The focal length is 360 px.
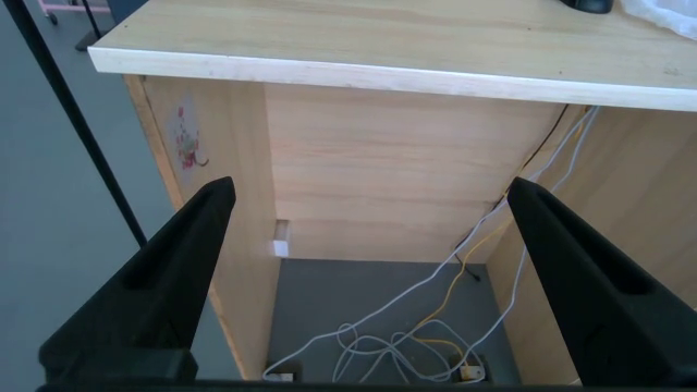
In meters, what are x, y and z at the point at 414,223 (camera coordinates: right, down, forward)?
(0.208, 0.052, 1.121)

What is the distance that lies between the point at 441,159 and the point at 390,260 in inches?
18.10

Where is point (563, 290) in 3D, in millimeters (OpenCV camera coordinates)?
(62, 24, 102)

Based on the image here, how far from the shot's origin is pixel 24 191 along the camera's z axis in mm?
1390

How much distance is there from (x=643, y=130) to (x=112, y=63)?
850mm

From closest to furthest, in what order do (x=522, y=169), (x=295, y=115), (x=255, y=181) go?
(x=255, y=181) < (x=295, y=115) < (x=522, y=169)

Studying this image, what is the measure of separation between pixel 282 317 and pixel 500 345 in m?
0.677

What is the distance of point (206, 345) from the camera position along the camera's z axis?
39.93 inches

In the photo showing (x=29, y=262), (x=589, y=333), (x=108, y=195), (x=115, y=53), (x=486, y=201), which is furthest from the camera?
(x=108, y=195)

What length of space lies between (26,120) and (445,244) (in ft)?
6.312

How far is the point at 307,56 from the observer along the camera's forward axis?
9.79 inches

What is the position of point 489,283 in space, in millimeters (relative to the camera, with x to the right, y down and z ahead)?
(482, 259, 1216)

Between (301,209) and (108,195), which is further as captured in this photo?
(108,195)

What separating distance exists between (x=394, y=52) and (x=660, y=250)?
0.681 meters

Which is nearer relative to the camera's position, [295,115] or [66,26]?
[295,115]

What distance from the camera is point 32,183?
1.416 meters

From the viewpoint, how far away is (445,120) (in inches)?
33.18

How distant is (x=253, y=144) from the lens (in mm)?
697

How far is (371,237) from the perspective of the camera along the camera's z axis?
3.833ft

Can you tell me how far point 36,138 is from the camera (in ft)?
5.121

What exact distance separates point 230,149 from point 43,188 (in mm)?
1344

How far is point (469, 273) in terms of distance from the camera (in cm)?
123.5

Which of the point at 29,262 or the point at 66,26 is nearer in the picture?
the point at 29,262
